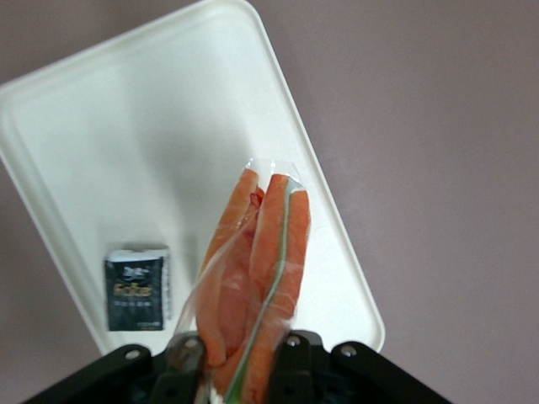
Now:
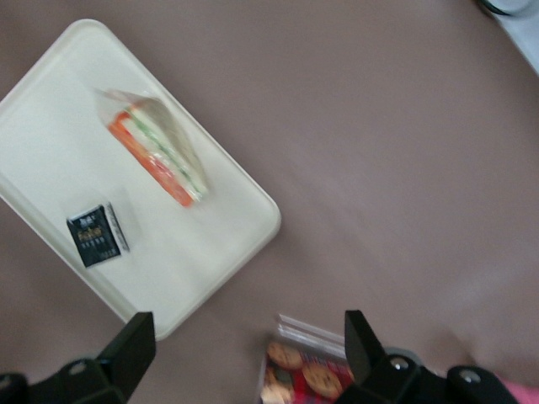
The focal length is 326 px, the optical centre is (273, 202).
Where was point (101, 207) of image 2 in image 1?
[161, 259]
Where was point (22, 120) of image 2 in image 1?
[87, 92]
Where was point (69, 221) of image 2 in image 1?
[108, 263]
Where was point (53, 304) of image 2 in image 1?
[36, 349]
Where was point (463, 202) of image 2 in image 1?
out of view
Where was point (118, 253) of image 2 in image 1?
[159, 327]
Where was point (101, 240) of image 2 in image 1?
[145, 305]
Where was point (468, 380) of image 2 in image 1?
on the gripper
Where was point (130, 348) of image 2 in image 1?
on the gripper
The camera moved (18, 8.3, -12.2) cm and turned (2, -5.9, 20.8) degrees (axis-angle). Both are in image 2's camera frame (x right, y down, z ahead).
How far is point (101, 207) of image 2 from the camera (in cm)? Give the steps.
Same point in image 1: (161, 259)
Lens distortion: small
Corrected for the turn = (161, 259) rotated by (-2, 5.9, -20.8) degrees = (225, 299)
Parallax in x = 225 - 101 = 124 px
Pixels from centre = 225 - 273 = -48 px
Depth = (focal length · move right - pixels from centre · move ahead) / parallax = (326 · 18 - (-48) · (-12.2)) / 124 = (5868 - 585.6) / 124 = 5282.4 / 124 = 42.6 cm
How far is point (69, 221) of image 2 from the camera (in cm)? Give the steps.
Same point in image 1: (108, 263)
Lens distortion: small
Corrected for the turn = (108, 263) rotated by (-2, 5.9, -20.8) degrees = (179, 319)
Parallax in x = 179 - 69 = 110 px
Pixels from centre = 179 - 273 = -94 px
Depth = (focal length · move right - pixels from centre · move ahead) / parallax = (326 · 18 - (-94) · (-12.2)) / 110 = (5868 - 1146.8) / 110 = 4721.2 / 110 = 42.9 cm
